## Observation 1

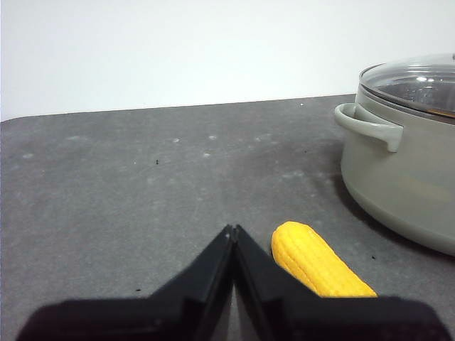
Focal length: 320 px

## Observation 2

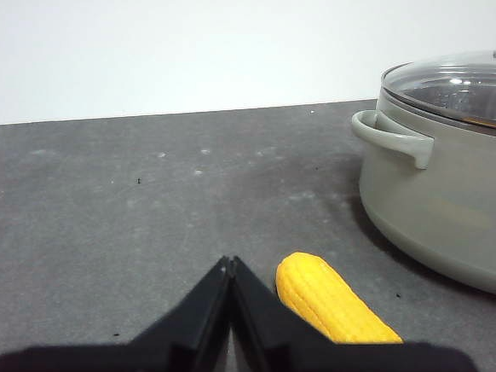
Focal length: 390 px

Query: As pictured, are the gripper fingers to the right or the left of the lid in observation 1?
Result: left
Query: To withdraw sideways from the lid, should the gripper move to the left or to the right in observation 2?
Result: left
